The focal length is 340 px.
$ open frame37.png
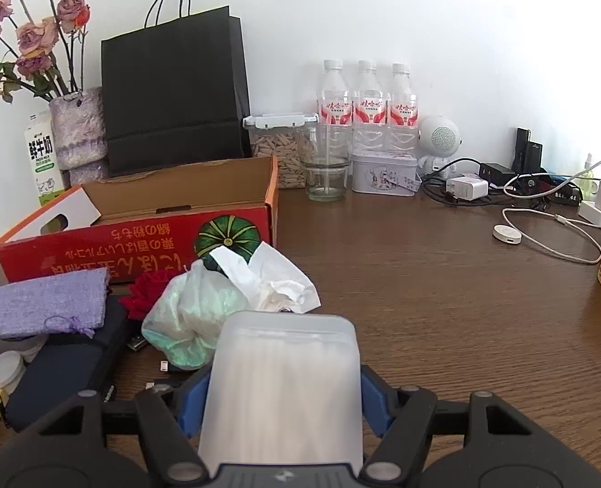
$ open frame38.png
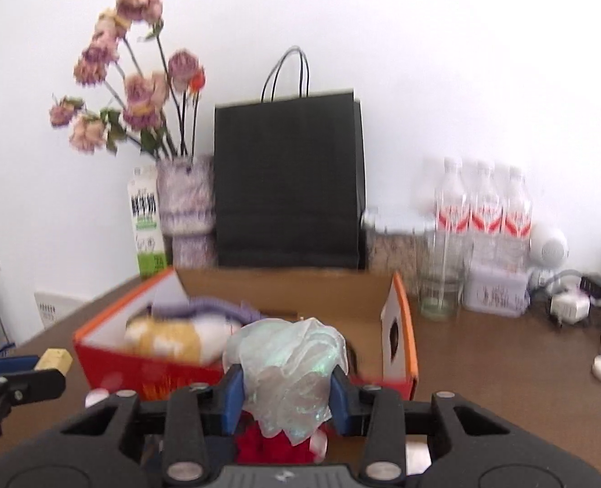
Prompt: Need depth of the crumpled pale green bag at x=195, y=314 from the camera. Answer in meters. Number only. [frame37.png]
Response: 0.179

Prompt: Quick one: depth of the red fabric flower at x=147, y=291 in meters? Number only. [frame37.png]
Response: 0.228

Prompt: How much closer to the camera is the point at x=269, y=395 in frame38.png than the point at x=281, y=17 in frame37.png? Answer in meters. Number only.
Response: 0.411

